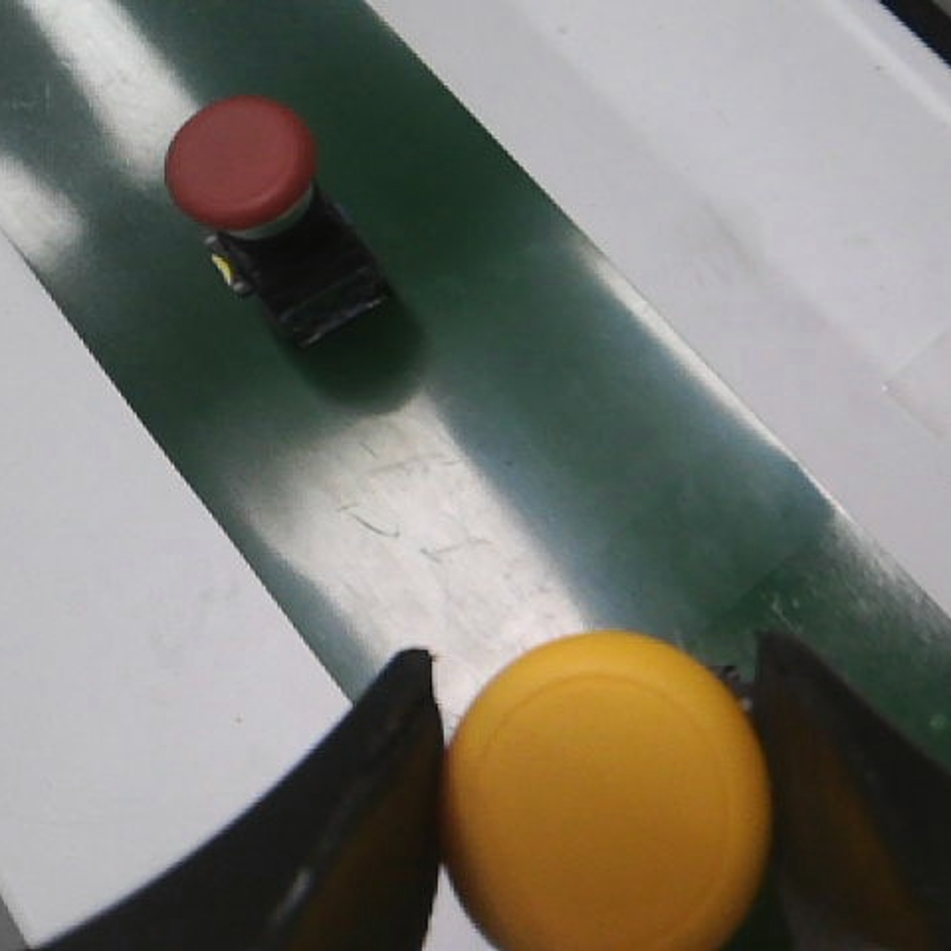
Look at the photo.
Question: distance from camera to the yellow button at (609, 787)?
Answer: approximately 9.4 cm

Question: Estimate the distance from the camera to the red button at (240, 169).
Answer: approximately 25.2 cm

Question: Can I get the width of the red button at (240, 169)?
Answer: approximately 3.8 cm

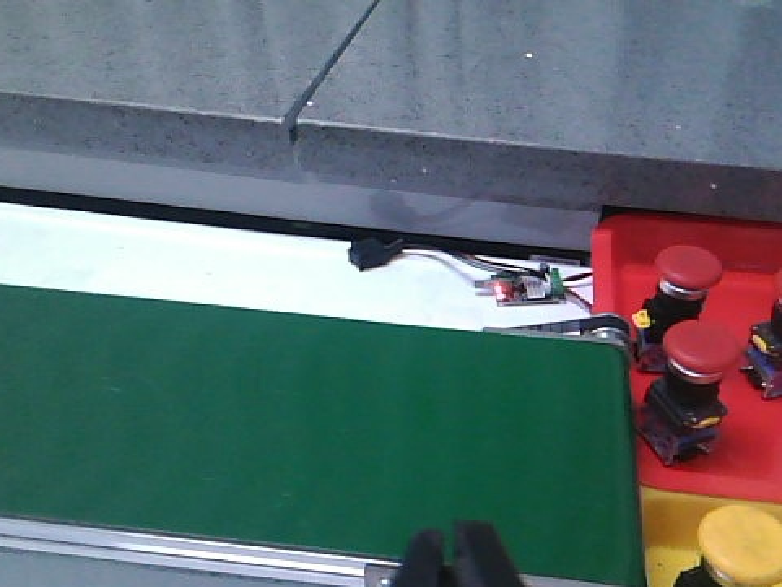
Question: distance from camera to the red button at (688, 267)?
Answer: approximately 45.3 cm

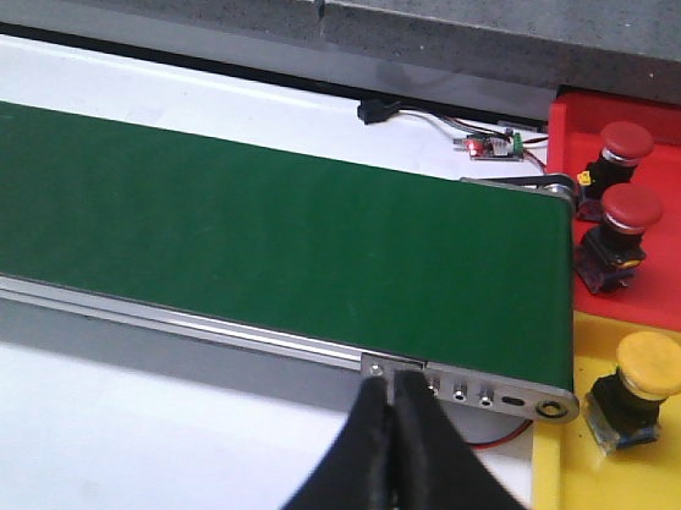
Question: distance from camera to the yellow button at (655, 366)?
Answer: approximately 30.6 cm

